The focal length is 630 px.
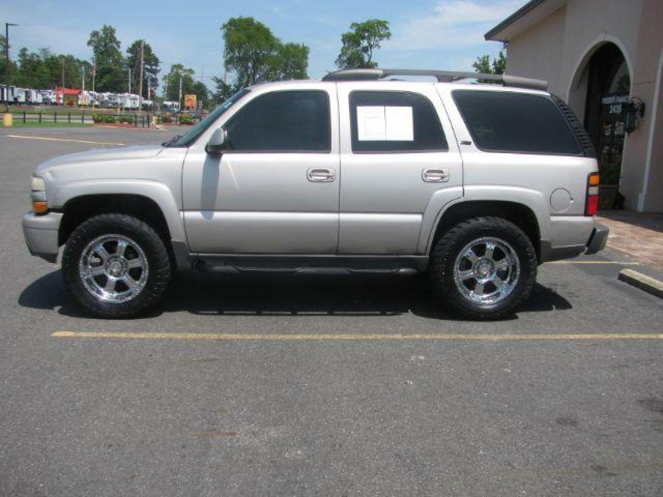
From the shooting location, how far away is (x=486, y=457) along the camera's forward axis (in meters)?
3.37

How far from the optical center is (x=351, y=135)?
539cm

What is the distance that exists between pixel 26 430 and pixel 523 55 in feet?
63.4

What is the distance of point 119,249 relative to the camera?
5406 mm

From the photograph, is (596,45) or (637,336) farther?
(596,45)

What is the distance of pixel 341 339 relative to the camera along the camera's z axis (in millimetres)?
5113

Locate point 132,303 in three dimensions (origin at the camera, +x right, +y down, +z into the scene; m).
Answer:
(-1.73, 0.48, 5.42)

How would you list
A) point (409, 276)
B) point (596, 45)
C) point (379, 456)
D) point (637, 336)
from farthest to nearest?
point (596, 45)
point (409, 276)
point (637, 336)
point (379, 456)

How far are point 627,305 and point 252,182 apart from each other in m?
3.98

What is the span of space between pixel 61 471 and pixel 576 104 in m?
15.1

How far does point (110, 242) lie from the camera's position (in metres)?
5.43

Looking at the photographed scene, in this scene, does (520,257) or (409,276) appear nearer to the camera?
(520,257)

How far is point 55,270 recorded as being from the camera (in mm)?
7008

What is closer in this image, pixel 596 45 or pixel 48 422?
pixel 48 422

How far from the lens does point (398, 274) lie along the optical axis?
223 inches

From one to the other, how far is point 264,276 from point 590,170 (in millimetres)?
3529

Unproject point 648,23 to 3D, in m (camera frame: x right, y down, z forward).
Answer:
(6.12, -4.34, 12.07)

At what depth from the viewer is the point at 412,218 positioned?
213 inches

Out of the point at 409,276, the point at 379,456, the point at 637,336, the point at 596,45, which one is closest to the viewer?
the point at 379,456

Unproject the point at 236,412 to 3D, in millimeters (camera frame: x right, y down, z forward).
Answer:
(-582, 1005, 3826)

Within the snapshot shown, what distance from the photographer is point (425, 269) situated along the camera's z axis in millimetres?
5574

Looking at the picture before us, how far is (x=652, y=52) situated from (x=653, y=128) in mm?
1463

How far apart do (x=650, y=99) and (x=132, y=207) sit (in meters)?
10.7
